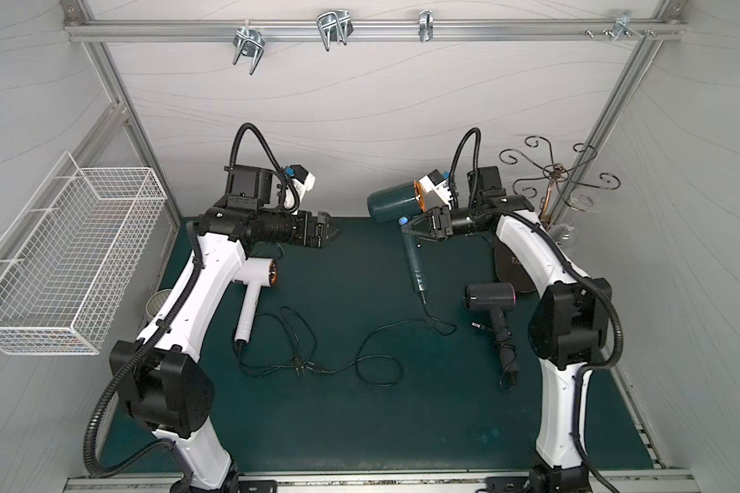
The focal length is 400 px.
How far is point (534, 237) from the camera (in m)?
0.661
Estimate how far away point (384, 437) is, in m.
0.839
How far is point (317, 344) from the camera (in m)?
0.968
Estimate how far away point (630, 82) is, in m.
0.916
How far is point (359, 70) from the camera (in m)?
0.921
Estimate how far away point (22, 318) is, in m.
0.638
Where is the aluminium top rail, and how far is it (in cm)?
(77, 31), 79.1 cm
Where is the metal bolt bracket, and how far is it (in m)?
(623, 25), 0.782 m
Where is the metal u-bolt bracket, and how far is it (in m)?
(335, 26), 0.789 m
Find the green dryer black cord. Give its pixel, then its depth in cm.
(310, 373), 91.4 cm
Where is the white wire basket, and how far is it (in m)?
(61, 278), 0.701 m
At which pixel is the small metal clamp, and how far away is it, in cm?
(425, 28), 80.3 cm
